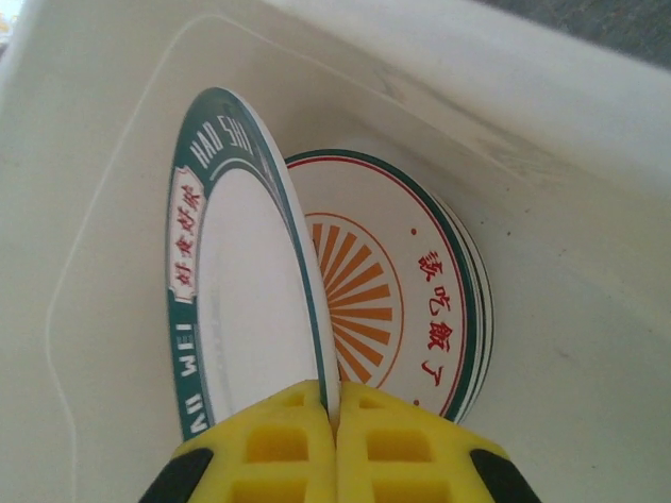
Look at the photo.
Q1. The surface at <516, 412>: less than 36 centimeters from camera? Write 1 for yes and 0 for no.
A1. 1

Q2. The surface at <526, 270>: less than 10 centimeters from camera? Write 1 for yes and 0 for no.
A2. 0

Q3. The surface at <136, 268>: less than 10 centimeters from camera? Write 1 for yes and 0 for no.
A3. 0

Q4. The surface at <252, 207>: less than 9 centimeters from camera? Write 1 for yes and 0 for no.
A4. 0

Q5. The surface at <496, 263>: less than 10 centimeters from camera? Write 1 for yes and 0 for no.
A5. 0

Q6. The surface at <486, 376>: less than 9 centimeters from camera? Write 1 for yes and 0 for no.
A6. 0

